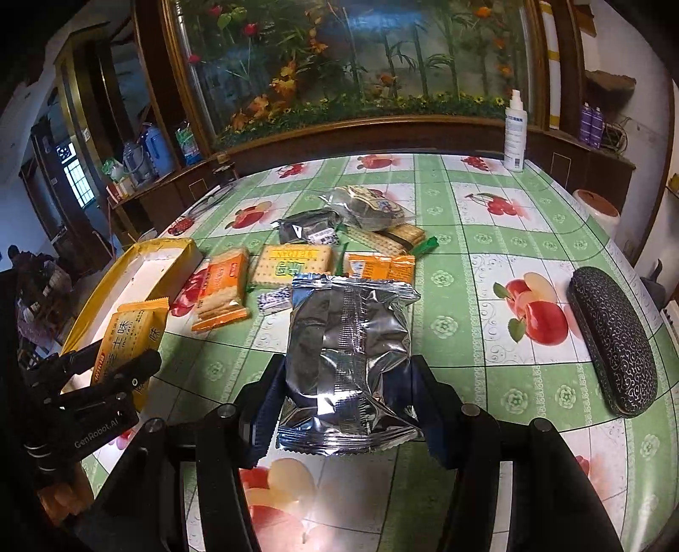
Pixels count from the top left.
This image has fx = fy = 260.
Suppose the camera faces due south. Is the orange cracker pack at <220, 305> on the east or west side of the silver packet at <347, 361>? east
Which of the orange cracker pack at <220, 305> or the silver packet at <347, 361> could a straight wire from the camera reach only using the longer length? the orange cracker pack
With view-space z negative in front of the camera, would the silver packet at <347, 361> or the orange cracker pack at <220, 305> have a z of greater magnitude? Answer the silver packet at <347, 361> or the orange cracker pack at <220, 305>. the orange cracker pack
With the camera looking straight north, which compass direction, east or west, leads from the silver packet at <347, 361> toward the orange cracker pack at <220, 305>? west
